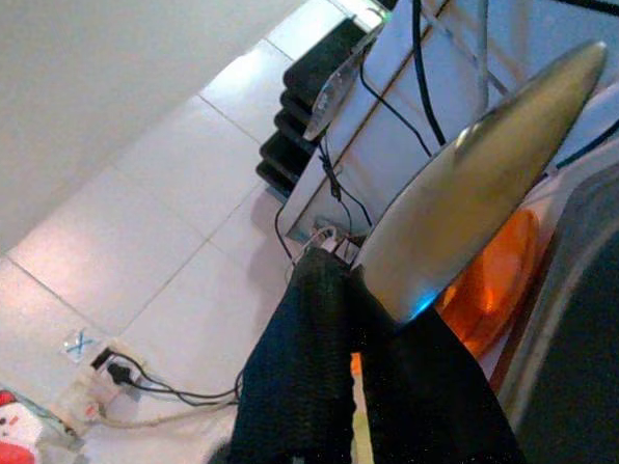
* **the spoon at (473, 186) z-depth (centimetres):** 6.4
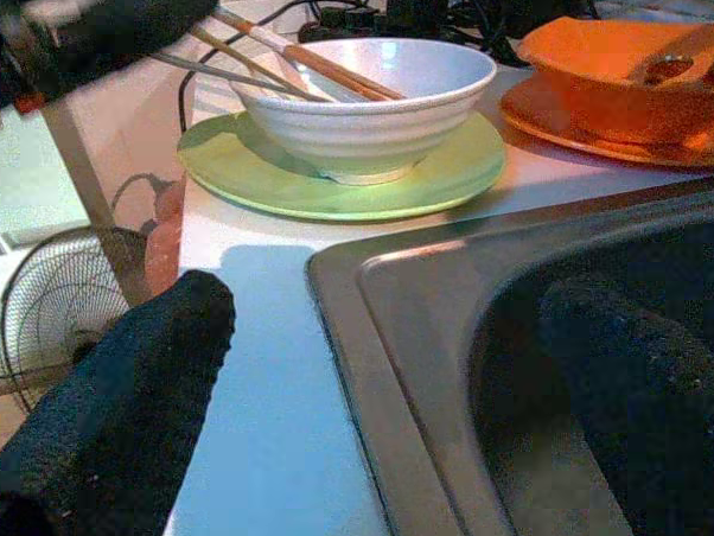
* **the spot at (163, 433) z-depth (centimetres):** 7.0
